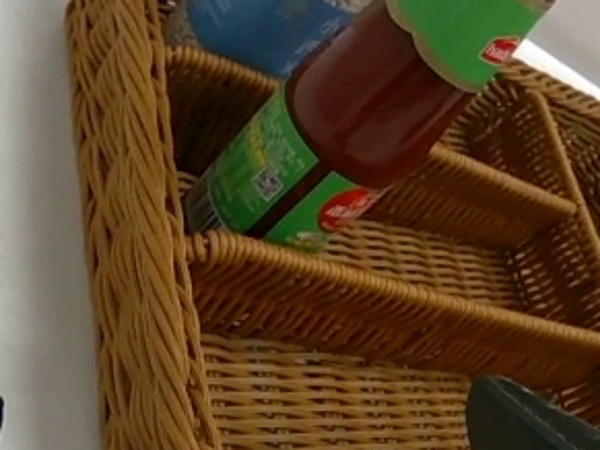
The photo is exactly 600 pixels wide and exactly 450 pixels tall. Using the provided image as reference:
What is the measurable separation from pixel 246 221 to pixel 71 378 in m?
0.082

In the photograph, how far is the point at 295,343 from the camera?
1.060 ft

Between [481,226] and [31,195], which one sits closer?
[31,195]

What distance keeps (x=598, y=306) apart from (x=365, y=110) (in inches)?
8.84

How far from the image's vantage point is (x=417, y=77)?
24.9 centimetres

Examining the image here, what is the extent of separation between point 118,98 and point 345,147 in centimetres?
9.2

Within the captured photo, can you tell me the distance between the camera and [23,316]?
27.1cm

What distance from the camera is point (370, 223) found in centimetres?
40.9

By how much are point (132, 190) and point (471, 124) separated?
30.1 centimetres

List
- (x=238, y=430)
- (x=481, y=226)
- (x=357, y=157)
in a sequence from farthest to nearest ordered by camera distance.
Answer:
(x=481, y=226), (x=238, y=430), (x=357, y=157)

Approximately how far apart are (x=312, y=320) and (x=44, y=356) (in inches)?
3.94

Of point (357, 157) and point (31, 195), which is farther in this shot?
point (31, 195)

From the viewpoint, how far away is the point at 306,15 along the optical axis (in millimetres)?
313

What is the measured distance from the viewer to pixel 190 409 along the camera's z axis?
0.708 ft

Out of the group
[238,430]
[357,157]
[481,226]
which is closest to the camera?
[357,157]

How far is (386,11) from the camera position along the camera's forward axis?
0.822ft

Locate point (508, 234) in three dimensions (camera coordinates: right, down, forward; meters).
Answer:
(0.114, 0.006, 0.452)

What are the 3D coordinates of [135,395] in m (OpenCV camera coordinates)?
(-0.052, 0.054, 0.248)

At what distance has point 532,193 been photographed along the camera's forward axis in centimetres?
42.2

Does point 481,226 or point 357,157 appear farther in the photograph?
point 481,226

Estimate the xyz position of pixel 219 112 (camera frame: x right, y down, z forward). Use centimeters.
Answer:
(-3.3, -4.5, 32.8)

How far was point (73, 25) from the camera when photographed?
35.1 cm

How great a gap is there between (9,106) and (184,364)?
0.505 feet
